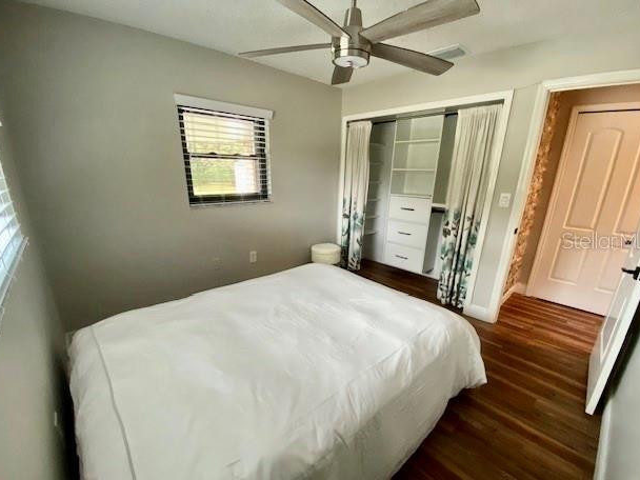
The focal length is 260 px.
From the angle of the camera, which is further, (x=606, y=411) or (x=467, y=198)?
(x=467, y=198)

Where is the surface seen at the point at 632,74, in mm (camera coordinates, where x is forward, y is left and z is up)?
(1600, -1983, 1053)

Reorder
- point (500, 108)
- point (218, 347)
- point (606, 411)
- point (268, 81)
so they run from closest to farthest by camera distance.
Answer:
point (218, 347) < point (606, 411) < point (500, 108) < point (268, 81)

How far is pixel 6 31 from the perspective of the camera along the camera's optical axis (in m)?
1.57

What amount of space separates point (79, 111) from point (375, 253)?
3.60m

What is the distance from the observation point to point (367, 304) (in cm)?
156

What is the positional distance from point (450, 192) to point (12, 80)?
11.2 ft

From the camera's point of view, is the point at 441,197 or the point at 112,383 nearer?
the point at 112,383

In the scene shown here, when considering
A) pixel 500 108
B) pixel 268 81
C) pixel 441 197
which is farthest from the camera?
pixel 441 197

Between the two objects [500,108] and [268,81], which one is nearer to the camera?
[500,108]

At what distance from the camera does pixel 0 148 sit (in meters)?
1.34

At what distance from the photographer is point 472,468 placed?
1.24 meters

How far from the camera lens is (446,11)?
39.2 inches

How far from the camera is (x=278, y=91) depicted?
2701mm

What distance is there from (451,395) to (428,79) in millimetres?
2657

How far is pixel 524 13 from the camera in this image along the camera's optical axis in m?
1.57

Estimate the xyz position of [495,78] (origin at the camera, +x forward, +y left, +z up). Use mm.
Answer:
(2135, -1472, 1356)

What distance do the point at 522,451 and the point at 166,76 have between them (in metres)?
3.41

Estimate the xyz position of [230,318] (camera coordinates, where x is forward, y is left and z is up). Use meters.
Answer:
(1.38, 0.48, -0.42)

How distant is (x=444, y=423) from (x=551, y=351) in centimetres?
133

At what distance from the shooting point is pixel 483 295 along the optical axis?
2.46m

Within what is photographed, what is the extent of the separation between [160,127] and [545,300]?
4.26 meters

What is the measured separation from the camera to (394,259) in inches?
140
